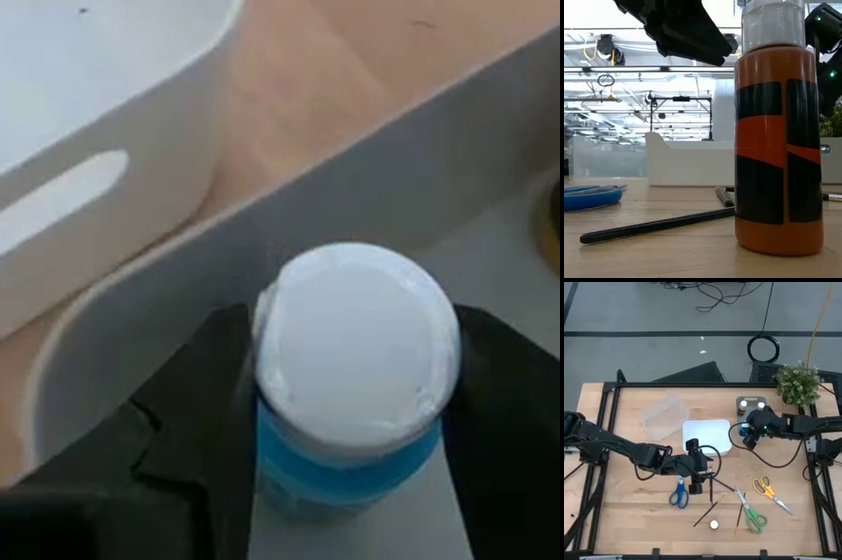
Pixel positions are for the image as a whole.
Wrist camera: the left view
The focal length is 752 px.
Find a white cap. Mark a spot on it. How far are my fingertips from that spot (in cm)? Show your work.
Where the fingertips would meet: pixel (344, 335), depth ≈ 10.9 cm
White cap: pixel (356, 343), depth ≈ 8.7 cm
Ahead = object depth - fingertip depth = 8.7 - 10.9 = -2.2 cm
Right of the fingertips ≈ -0.1 cm
Down from the fingertips ≈ -0.3 cm
Total distance = √(ahead² + right² + down²) = √((-2.2)² + (-0.1)² + (-0.3)²) = 2.2 cm
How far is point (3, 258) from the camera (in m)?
0.15
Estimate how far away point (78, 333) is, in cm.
11.6
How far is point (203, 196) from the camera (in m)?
0.20
